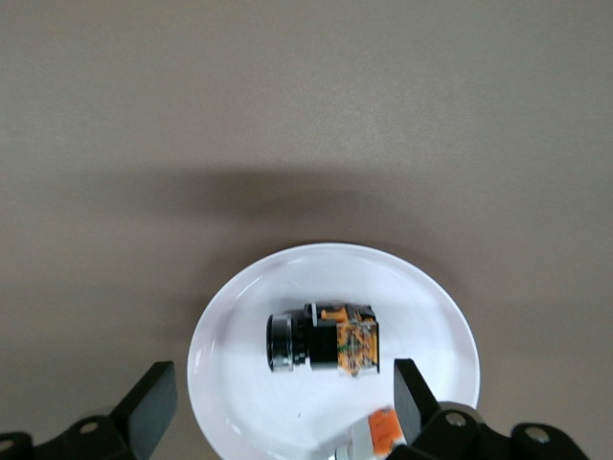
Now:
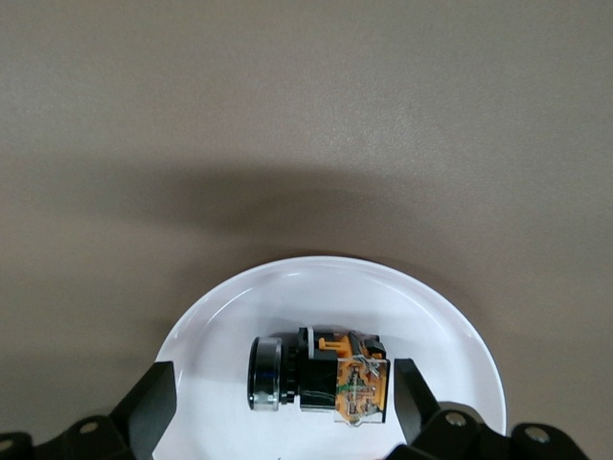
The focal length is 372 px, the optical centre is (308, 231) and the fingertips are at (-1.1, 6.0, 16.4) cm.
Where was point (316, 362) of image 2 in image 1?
[320, 329]
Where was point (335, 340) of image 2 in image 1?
[335, 311]
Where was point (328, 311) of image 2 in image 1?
[327, 288]
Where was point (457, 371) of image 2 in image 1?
[437, 328]
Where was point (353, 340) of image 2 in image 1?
[349, 310]
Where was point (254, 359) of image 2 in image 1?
[270, 332]
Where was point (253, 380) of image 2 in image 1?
[271, 349]
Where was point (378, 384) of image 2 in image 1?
[371, 342]
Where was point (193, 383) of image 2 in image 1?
[223, 356]
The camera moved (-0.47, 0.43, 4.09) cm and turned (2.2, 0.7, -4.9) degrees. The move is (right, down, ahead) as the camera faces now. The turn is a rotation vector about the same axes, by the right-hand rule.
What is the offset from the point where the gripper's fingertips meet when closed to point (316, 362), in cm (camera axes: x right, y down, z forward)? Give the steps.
In image 1: (320, 329)
Lens distortion: small
With the camera's turn undone = (320, 329) rotated by (-2.2, -0.7, 4.9) degrees = (306, 345)
Disparity in y = 345 − 362 = -17 px
Pixels from centre = 345 − 231 = 114 px
Depth = (focal length × move down − pixels from centre × move ahead) / disparity = (372 × 0.43 − 114 × 4.09) / (-17) = (159.96 − 466.26) / (-17) = -306.3 / (-17) = 18.0 cm
Right of the camera = (x − centre x) × depth / focal length = (316 − 308) × 18.0 / 372 = 0.4 cm
Down from the camera = (y − centre y) × depth / focal length = (362 − 231) × 18.0 / 372 = 6.3 cm
From the fingertips = (right, down, depth) − fingertips = (0.4, 6.3, 18.0) − (-1.1, 6.0, 16.4) = (1.5, 0.3, 1.6) cm
Between the fingers? no
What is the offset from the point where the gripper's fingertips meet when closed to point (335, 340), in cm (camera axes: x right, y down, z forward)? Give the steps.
In image 1: (335, 311)
Lens distortion: small
With the camera's turn undone = (335, 311) rotated by (-2.2, -0.7, 4.9) degrees = (323, 328)
Disparity in x = 323 − 335 = -12 px
Pixels from centre = 323 − 308 = 15 px
Depth = (focal length × move right − pixels from centre × move ahead) / disparity = (372 × (-0.47) − 15 × 4.09) / (-12) = (-174.84 − 61.35) / (-12) = -236.19 / (-12) = 19.7 cm
Right of the camera = (x − centre x) × depth / focal length = (335 − 308) × 19.7 / 372 = 1.4 cm
Down from the camera = (y − centre y) × depth / focal length = (340 − 231) × 19.7 / 372 = 5.8 cm
From the fingertips = (right, down, depth) − fingertips = (1.4, 5.8, 19.7) − (-1.1, 6.0, 16.4) = (2.5, -0.2, 3.3) cm
Between the fingers? no
